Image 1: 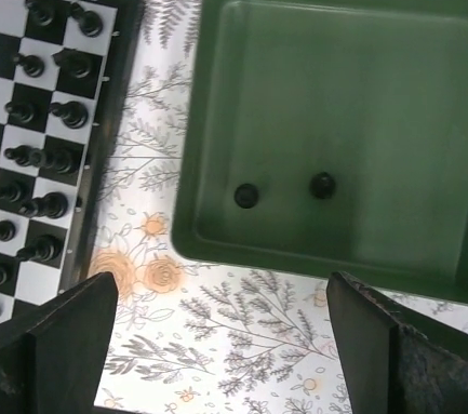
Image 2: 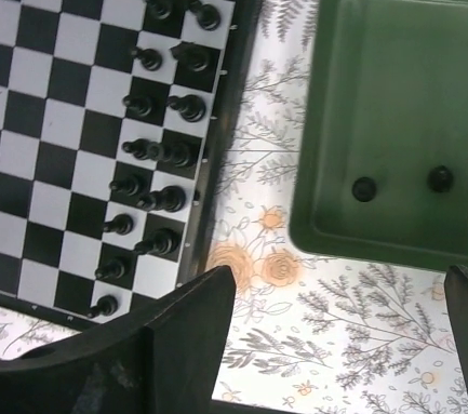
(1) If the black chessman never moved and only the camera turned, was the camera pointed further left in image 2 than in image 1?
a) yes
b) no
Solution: a) yes
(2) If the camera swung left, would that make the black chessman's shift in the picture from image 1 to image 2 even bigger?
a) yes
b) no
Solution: a) yes
